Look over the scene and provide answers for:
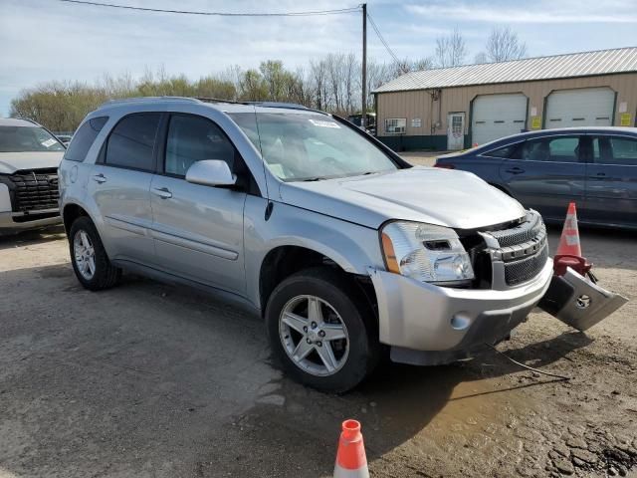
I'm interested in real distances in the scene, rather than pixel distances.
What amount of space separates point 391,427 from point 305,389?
642mm

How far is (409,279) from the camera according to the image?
271cm

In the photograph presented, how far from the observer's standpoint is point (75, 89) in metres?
53.2

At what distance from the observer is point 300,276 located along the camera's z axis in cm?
316

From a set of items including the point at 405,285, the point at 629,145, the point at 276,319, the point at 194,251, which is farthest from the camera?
the point at 629,145

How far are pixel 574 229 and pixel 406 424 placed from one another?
9.30ft

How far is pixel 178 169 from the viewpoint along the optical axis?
4160 millimetres

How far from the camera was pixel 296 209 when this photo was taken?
3258 millimetres

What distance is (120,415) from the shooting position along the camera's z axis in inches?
119

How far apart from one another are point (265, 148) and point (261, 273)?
2.98 feet

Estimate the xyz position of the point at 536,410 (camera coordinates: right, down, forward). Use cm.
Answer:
(129, 101, 302)

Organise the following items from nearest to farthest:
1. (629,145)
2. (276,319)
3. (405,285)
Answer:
(405,285) < (276,319) < (629,145)

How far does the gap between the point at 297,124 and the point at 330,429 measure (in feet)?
7.83

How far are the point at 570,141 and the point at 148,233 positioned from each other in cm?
614

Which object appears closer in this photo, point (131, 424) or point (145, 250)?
point (131, 424)

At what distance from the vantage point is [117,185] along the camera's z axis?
464cm

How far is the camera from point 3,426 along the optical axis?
295 centimetres

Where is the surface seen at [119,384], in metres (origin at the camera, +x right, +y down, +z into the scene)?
(-1.32, 0.97, 3.41)

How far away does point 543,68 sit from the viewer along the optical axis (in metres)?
29.1

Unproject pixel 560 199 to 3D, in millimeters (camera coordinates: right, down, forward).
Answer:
(3508, -569, 7414)

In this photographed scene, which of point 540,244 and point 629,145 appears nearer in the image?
point 540,244

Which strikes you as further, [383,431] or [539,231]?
[539,231]

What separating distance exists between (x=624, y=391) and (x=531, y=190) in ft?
16.2
